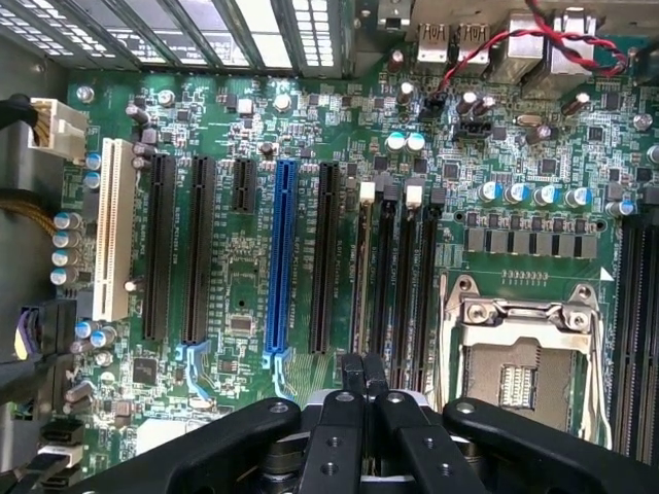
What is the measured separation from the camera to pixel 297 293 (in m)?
0.198

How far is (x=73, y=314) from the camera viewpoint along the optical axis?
0.200 meters

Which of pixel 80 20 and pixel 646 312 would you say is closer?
pixel 80 20

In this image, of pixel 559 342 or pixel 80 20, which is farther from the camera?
pixel 559 342

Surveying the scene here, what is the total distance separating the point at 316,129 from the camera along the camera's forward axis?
197 millimetres

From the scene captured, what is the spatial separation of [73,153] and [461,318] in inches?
7.93

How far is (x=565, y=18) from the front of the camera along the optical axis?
0.526 ft

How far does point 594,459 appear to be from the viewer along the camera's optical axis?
0.264ft

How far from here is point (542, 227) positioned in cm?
19.1

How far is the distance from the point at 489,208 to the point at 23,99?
222mm

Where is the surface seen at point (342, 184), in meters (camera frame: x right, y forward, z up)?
(0.007, 0.196, 0.032)

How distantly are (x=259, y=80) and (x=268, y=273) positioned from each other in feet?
0.310

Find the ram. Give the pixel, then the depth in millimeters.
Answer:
[360, 269], 194 millimeters

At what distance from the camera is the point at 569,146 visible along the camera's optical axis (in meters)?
0.191

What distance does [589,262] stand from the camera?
19.0cm

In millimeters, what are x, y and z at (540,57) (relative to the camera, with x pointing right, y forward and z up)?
(86, 164, 80)

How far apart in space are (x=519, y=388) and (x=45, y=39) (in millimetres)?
265

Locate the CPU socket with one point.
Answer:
[515, 359]
